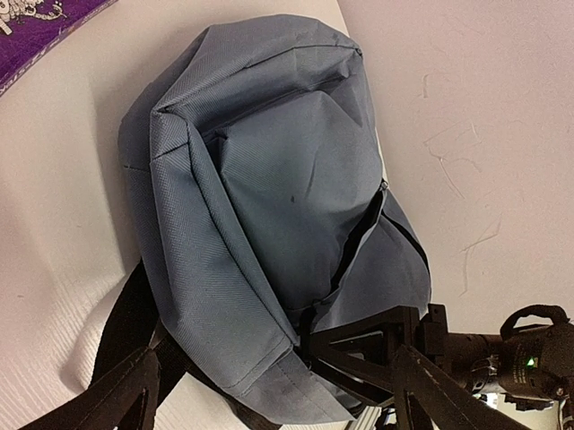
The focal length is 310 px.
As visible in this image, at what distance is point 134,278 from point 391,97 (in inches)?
21.17

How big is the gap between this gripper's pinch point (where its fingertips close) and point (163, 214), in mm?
87

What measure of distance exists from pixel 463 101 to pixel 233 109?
47.5 centimetres

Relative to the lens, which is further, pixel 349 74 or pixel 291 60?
pixel 349 74

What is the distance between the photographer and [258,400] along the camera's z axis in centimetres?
19.5

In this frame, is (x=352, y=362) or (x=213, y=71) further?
(x=352, y=362)

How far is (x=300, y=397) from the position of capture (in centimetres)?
21.8

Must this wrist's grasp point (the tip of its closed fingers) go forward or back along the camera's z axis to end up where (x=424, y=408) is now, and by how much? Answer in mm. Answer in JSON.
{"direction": "back", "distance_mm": 24}

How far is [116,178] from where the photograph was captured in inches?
6.44

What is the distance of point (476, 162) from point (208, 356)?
1.835 feet

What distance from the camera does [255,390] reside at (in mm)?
191

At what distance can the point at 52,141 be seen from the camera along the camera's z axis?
0.432 ft

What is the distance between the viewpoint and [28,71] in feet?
0.382

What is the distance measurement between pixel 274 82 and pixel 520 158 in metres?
0.505

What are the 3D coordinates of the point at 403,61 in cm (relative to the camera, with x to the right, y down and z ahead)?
(23.0, -27.6, 49.2)

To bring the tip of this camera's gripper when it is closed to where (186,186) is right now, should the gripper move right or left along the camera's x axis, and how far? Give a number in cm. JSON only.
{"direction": "left", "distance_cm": 4.6}

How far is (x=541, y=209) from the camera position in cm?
44.6

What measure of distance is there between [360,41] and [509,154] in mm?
357

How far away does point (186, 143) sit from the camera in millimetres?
146

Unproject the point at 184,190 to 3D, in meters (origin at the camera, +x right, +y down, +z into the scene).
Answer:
(-0.047, -0.009, 0.146)

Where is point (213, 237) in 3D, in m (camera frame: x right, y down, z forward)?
(-0.035, 0.015, 0.160)

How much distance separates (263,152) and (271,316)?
0.107 metres

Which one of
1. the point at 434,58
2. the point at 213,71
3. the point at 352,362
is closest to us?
the point at 213,71

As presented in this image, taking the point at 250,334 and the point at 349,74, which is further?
the point at 349,74

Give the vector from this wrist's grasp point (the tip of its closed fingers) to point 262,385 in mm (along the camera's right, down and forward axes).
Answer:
(-13, 76, 102)

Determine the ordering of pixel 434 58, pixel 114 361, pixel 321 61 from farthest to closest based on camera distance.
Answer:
pixel 434 58
pixel 321 61
pixel 114 361

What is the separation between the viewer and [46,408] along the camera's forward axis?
0.107m
